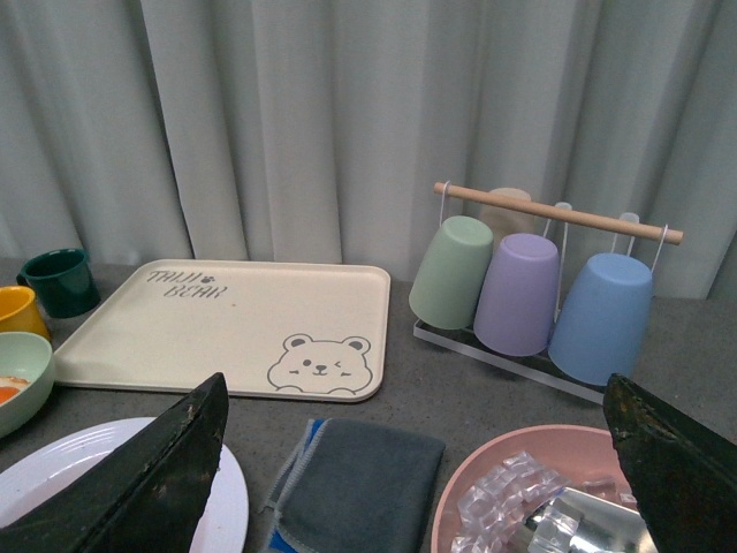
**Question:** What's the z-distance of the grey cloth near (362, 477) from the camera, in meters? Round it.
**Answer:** Around 0.38 m.

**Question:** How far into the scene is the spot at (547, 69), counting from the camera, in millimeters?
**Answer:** Its depth is about 525 mm.

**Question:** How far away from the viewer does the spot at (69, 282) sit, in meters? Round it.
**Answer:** Roughly 0.60 m.

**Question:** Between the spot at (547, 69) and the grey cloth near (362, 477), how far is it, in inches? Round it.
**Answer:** It comes to 19 in.

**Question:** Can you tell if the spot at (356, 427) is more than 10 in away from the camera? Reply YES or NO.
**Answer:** YES.

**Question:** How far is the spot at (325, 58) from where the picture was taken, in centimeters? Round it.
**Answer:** I'd estimate 54 cm.

